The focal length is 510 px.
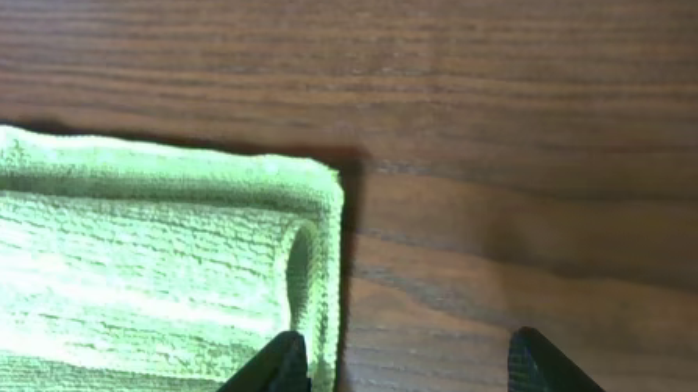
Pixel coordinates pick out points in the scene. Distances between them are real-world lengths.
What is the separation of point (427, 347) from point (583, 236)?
0.062 m

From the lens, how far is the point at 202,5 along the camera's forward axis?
0.217 m

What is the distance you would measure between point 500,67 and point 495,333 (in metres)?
0.092

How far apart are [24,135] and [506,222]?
0.195 metres

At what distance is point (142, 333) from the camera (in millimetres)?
182

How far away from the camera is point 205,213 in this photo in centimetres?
17.2

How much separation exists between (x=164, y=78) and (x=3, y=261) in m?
0.088

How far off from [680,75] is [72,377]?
0.767 ft

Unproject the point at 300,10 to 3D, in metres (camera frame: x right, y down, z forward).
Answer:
(-0.019, -0.074, 0.203)

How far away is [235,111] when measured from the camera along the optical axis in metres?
0.202

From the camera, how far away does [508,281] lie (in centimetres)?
16.1

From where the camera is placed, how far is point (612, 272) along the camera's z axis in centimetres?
15.3

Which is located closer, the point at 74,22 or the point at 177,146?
the point at 177,146

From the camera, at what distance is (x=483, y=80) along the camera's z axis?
17.7cm

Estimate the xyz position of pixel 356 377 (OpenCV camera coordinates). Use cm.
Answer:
(0.3, 6.0, 16.9)

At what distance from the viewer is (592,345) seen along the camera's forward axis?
151 millimetres

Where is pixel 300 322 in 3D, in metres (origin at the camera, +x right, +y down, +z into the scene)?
(-0.015, 0.041, 0.169)

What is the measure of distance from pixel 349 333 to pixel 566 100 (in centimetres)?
10.9

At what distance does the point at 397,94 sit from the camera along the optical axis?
185mm

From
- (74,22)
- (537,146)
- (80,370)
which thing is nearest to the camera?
(537,146)

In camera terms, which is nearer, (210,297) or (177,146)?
(210,297)

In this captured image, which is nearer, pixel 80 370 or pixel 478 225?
pixel 478 225

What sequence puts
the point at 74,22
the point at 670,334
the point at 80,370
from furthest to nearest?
the point at 74,22, the point at 80,370, the point at 670,334
